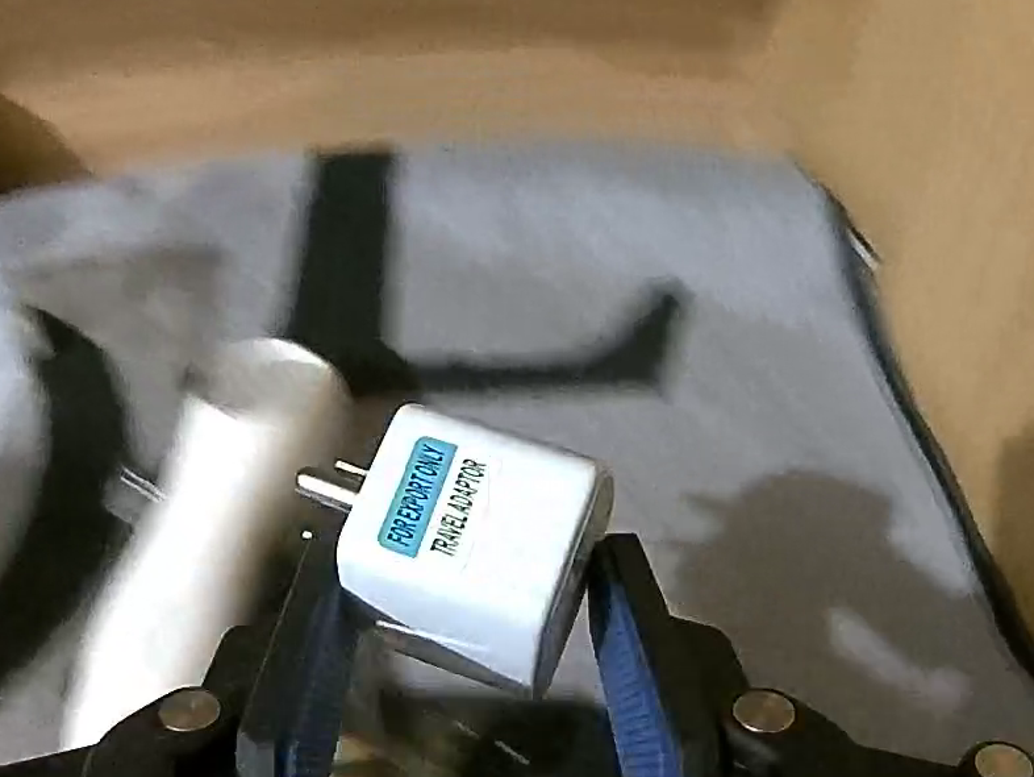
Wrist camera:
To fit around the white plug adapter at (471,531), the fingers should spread 33 mm.
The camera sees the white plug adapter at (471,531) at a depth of 106 mm.
